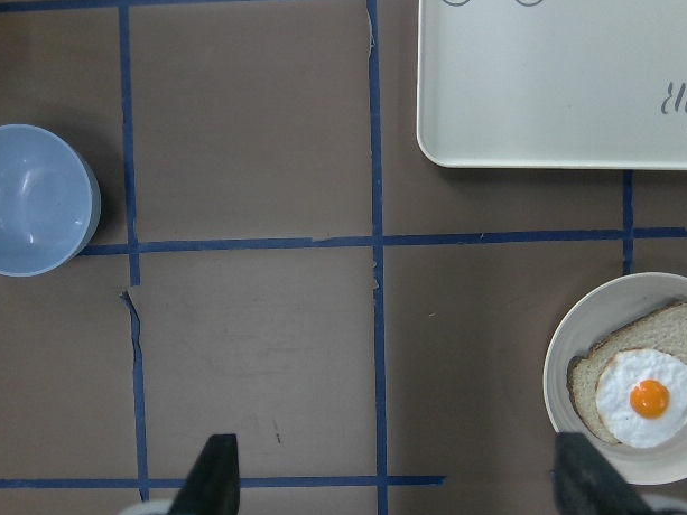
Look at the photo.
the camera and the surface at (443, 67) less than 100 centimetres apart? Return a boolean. true
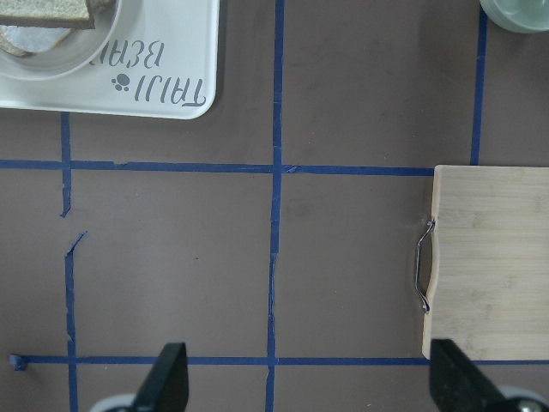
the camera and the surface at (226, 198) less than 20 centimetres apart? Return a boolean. false
